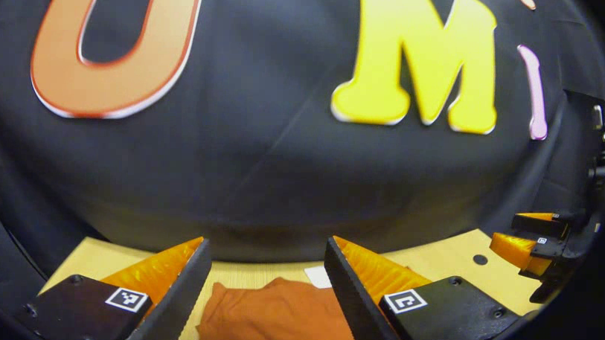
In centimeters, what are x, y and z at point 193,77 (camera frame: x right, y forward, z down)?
(-10.8, 20.3, -10.5)

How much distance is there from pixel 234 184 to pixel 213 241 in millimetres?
124

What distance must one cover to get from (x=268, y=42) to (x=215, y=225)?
10.08 inches

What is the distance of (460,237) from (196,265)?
1.975 ft

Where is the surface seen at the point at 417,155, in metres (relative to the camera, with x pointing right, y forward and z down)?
(0.148, 0.282, -0.018)

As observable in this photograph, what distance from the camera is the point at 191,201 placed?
260mm

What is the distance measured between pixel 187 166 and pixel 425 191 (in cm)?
32.3

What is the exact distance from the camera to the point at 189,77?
0.202 metres

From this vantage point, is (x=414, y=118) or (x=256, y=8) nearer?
(x=256, y=8)

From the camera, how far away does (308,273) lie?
377mm

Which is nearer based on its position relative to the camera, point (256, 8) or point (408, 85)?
point (256, 8)

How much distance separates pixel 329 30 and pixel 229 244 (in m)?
0.340

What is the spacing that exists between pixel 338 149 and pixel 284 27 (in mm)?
159

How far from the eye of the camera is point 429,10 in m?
0.211

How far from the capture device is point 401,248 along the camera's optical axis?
43.7 cm

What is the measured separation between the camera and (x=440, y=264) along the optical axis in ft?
1.368

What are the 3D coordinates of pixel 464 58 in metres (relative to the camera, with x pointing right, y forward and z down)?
(0.240, 0.246, -0.169)

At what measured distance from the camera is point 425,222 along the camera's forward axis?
0.381m

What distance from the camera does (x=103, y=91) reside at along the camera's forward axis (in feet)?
0.594

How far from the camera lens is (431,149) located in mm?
284
